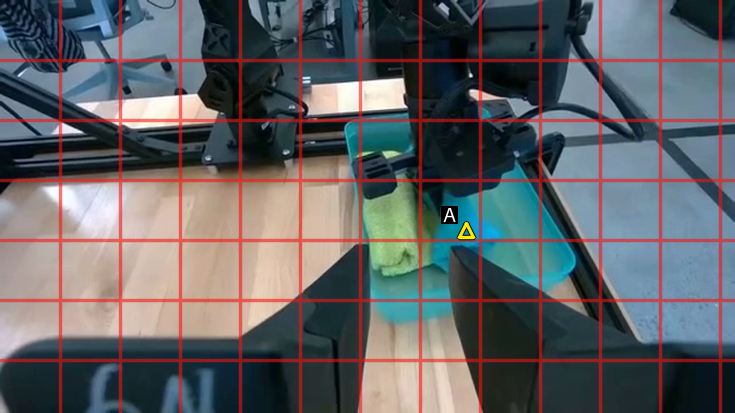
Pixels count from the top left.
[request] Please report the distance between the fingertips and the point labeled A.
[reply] Approximately 0.282 m
